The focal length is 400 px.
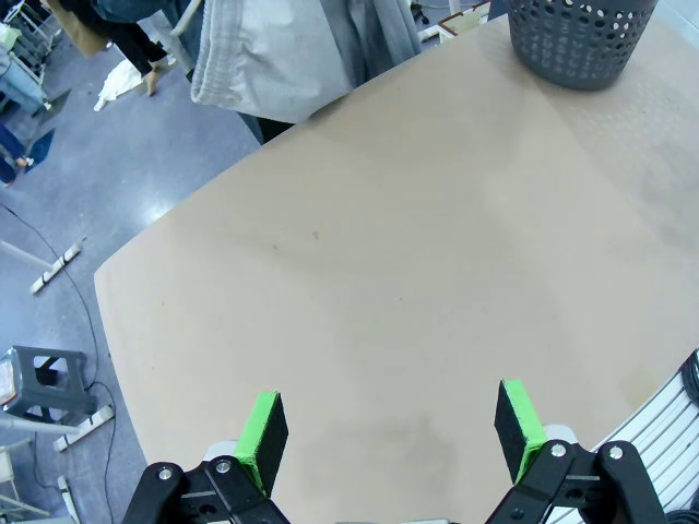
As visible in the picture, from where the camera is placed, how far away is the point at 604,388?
1.178 ft

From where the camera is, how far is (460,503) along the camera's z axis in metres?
0.360

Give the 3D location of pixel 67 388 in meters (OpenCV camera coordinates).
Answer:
(-1.251, 0.537, 1.382)

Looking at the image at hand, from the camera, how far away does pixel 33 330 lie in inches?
67.97

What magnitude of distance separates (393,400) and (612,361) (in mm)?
254

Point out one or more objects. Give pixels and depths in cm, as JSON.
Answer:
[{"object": "pants", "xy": [289, 56], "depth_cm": 45.4}]

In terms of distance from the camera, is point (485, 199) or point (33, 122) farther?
point (33, 122)

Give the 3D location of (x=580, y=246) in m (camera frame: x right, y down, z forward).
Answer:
(0.277, -0.025, 0.415)

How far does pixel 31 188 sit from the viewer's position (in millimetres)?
2158

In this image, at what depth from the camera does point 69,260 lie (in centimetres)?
177.8

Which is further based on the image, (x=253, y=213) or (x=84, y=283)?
(x=84, y=283)

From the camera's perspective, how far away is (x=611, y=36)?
35.5cm

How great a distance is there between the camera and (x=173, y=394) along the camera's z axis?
0.478 meters

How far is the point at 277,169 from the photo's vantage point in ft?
1.807

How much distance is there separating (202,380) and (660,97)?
0.804 m

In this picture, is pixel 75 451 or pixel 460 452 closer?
pixel 460 452

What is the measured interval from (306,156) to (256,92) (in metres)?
0.118

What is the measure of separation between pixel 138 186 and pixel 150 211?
21.4 cm
